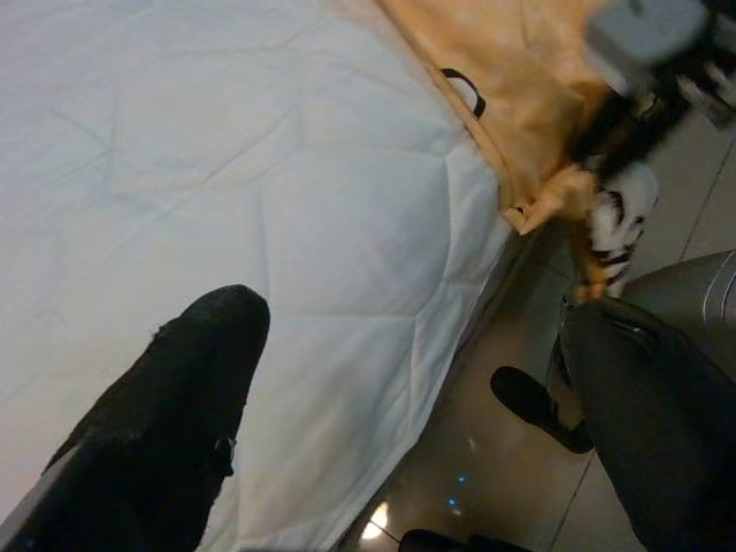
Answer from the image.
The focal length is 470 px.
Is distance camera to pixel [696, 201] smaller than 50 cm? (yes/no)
No
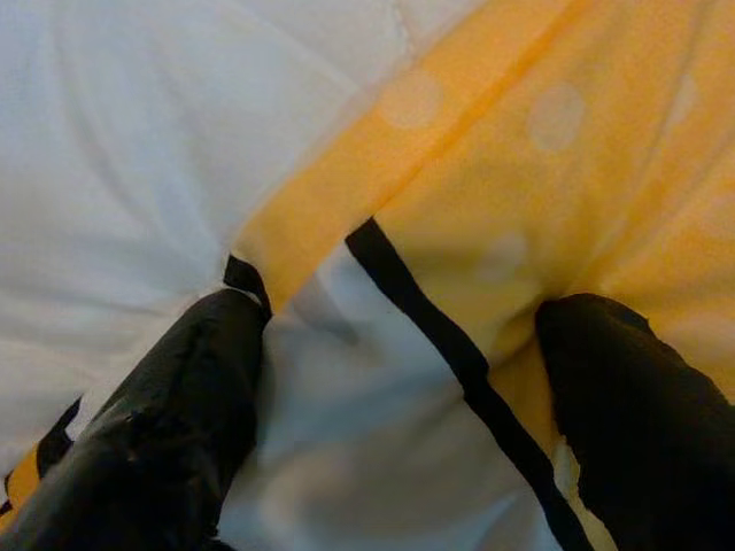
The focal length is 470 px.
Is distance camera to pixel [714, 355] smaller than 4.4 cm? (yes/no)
No
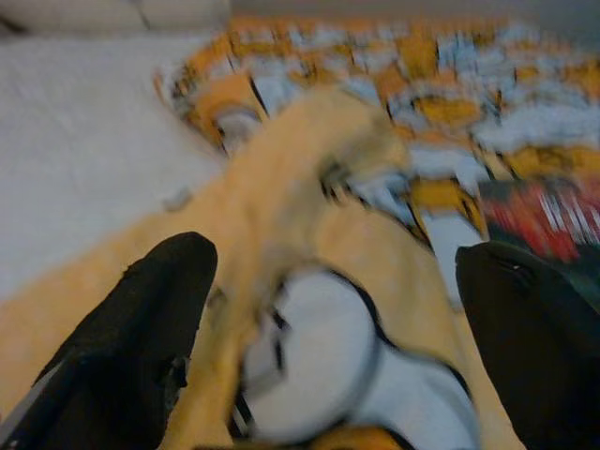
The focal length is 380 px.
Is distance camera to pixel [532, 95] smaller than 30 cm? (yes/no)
No
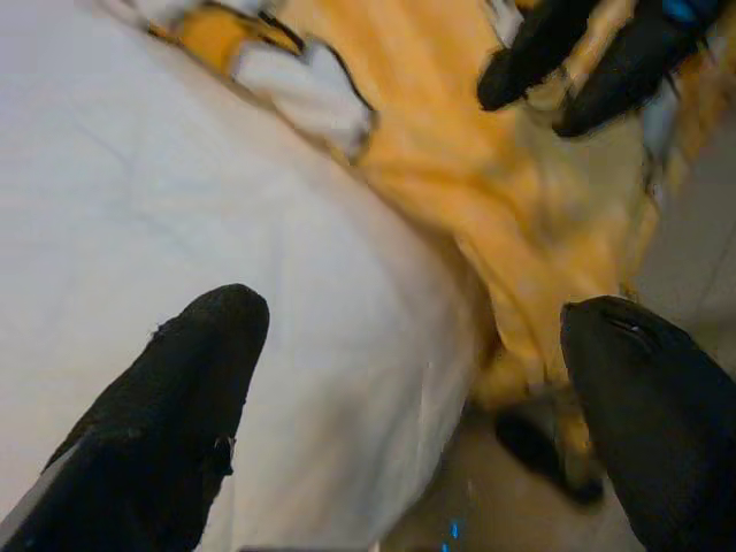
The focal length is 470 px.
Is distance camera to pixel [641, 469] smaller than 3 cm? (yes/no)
No
